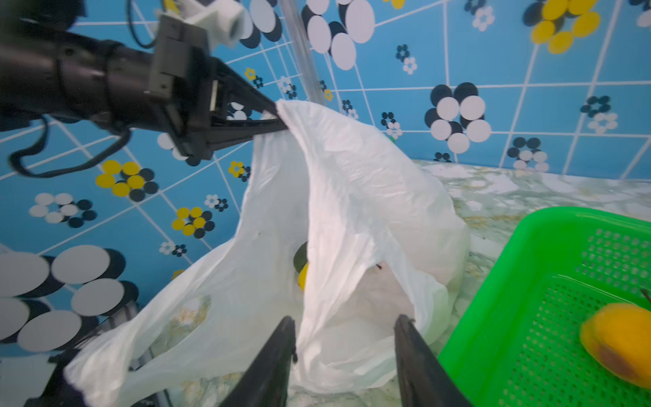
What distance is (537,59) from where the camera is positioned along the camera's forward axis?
1.432ft

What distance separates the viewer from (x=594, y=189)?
427mm

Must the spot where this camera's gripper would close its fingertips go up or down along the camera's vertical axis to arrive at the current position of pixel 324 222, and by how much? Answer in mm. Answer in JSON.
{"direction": "up", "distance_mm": 31}

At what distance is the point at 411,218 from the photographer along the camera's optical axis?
11.08 inches

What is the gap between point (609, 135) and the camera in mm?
429

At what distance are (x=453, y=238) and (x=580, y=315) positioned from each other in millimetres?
176

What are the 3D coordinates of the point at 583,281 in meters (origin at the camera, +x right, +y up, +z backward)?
(0.329, -0.109, -0.311)

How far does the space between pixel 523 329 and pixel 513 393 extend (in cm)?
7.4

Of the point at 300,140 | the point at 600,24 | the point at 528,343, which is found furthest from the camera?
the point at 600,24

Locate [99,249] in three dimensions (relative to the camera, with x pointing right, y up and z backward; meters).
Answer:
(-0.524, -0.105, -0.485)

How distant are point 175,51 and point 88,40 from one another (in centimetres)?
6.3

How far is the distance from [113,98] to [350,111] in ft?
2.222

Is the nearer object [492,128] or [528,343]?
[528,343]

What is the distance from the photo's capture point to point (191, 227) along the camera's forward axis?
609 millimetres

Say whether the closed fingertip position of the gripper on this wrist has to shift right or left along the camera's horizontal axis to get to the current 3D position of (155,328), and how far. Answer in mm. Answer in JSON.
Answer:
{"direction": "left", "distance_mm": 132}

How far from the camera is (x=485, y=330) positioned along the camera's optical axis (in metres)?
0.238

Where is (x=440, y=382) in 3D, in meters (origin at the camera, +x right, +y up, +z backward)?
(0.026, -0.047, -0.061)

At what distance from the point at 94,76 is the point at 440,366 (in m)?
0.257

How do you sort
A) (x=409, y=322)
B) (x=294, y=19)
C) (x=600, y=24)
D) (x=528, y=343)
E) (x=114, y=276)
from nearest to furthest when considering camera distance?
(x=409, y=322) < (x=528, y=343) < (x=600, y=24) < (x=114, y=276) < (x=294, y=19)

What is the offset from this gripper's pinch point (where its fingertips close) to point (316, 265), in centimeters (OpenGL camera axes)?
(-1.9, 0.2, -7.7)

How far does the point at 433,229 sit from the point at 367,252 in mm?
157

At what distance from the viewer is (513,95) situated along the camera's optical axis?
488mm

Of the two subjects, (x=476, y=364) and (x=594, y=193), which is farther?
(x=594, y=193)

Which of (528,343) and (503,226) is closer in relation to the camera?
(528,343)

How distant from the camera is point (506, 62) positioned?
1.534ft

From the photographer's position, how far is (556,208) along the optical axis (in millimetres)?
307

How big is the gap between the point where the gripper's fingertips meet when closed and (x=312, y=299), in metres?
0.071
